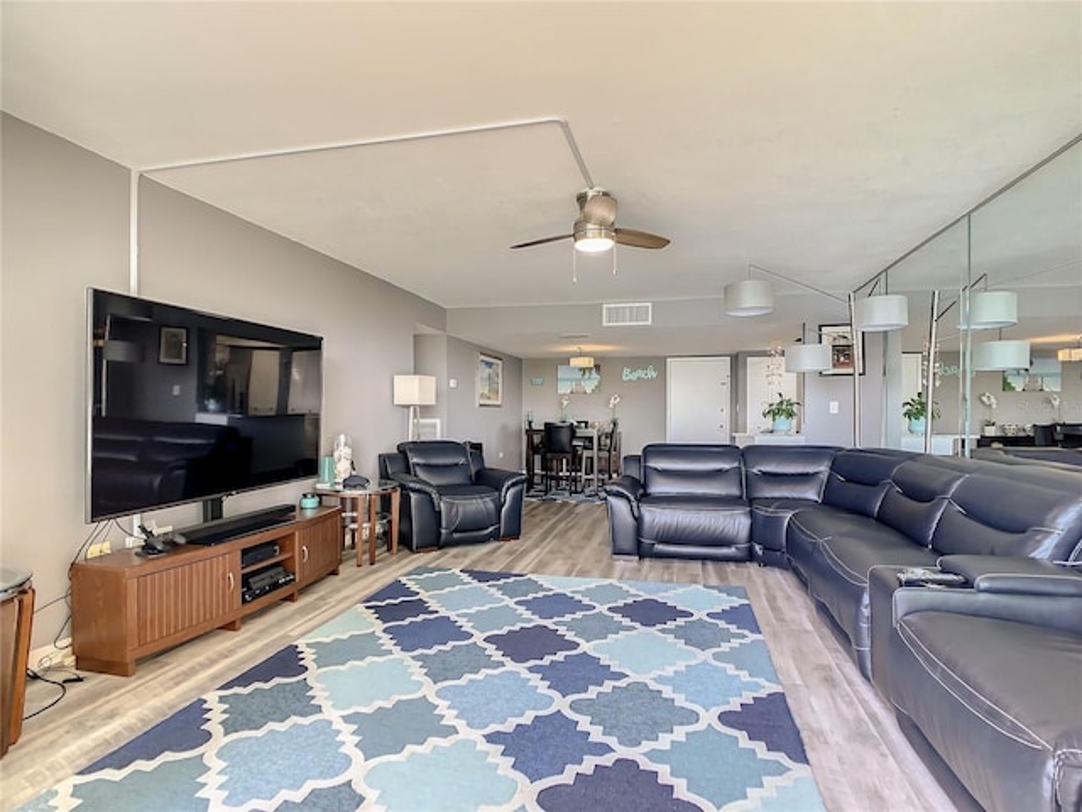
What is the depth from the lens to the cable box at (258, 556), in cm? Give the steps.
Opposite edges: (241, 559), (279, 547)
True size across the view ≈ 22.2 cm
Size in the image = √((279 − 241)² + (559 − 547)²) = 40 px
Focal length ≈ 560 px
Depth = focal length × true size ÷ size in the image = 560 × 22.2 ÷ 40 = 310.8 cm
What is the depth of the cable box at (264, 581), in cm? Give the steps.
Opposite edges: (241, 595), (293, 573)
True size across the view ≈ 31.5 cm
Size in the image = √((293 − 241)² + (595 − 573)²) = 56 px
Depth = focal length × true size ÷ size in the image = 560 × 31.5 ÷ 56 = 315.0 cm
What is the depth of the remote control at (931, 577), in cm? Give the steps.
Opposite edges: (897, 577), (966, 579)
True size across the view ≈ 24.3 cm
Size in the image = √((966 − 897)² + (579 − 577)²) = 69 px
Depth = focal length × true size ÷ size in the image = 560 × 24.3 ÷ 69 = 197.2 cm
